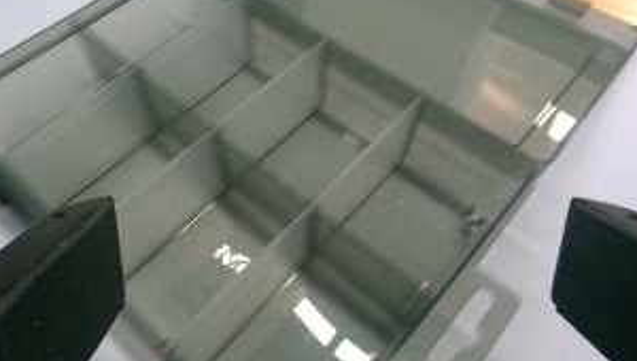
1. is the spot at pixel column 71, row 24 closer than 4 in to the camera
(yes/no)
no
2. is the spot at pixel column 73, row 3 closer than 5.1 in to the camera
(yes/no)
no
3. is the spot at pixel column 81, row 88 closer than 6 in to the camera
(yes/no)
no
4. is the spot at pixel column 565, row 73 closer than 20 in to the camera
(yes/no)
yes
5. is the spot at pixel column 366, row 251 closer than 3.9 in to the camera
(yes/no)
no
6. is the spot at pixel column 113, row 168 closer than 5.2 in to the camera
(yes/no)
no
